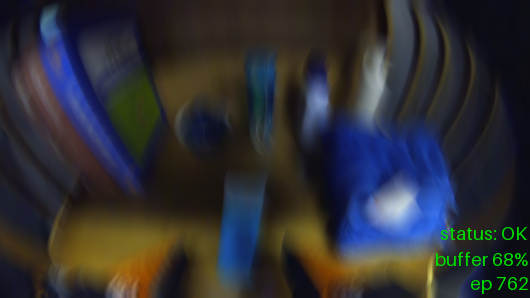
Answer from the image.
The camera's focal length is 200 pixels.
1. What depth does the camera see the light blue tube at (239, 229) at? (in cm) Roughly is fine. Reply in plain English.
Depth: 18 cm.
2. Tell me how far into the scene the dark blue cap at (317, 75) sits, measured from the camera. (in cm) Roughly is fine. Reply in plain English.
It's about 21 cm away.
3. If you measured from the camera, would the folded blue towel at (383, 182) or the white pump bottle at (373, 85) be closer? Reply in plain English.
I'd say the folded blue towel.
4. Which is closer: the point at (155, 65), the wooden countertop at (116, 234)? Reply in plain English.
The wooden countertop at (116, 234), by the look of it.
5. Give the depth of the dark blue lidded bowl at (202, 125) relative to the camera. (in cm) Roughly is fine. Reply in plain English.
Maybe 23 cm.
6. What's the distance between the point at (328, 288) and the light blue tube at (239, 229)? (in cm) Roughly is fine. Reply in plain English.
Best guess: 12 cm.
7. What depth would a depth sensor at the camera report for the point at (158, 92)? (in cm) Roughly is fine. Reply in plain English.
Its depth is about 29 cm.
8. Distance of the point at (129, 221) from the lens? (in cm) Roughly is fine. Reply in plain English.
That's 17 cm.
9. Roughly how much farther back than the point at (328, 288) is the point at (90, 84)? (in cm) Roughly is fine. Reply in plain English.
6 cm more distance.
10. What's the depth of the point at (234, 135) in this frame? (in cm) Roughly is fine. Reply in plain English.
About 29 cm from the camera.
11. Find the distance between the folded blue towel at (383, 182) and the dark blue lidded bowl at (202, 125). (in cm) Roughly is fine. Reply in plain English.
It's about 21 cm.
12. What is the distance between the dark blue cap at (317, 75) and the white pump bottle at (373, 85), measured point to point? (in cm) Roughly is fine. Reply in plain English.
They're about 10 cm apart.
